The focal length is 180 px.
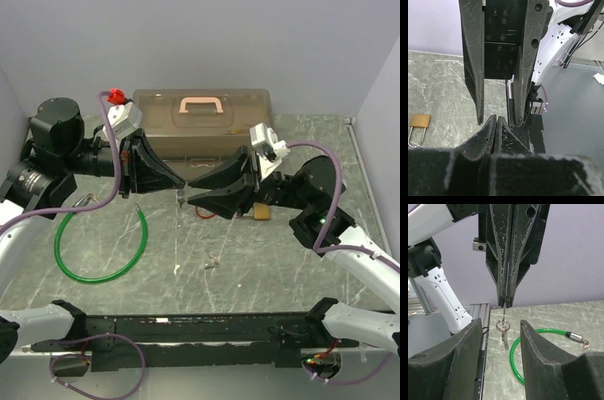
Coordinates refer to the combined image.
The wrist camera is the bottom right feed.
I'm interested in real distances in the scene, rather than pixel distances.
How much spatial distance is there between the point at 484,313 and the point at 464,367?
0.727m

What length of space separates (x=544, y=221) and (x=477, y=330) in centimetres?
13.1

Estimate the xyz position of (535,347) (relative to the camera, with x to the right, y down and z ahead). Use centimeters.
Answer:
(1.4, 2.2, 8.6)

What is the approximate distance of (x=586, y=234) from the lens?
2.201 feet

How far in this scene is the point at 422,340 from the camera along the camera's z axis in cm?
71.0

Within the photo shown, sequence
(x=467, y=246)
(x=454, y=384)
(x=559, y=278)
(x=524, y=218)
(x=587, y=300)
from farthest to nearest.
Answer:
(x=587, y=300) > (x=559, y=278) > (x=467, y=246) > (x=524, y=218) > (x=454, y=384)

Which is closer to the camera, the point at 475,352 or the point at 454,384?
the point at 454,384

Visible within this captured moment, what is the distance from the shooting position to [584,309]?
0.772m

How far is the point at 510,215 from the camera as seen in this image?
0.490 ft

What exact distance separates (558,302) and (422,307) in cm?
68.4

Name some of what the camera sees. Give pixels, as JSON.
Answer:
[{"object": "key ring", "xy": [502, 325]}, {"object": "green cable", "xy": [553, 332]}]

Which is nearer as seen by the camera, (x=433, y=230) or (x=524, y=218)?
(x=524, y=218)

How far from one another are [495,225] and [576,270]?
691 mm

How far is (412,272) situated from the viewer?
0.420 metres

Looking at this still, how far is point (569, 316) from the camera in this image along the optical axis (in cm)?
74.7

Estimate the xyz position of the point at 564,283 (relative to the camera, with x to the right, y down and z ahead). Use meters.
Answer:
(0.265, -0.082, 0.801)

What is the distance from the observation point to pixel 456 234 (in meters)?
0.661

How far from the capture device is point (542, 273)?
0.768m
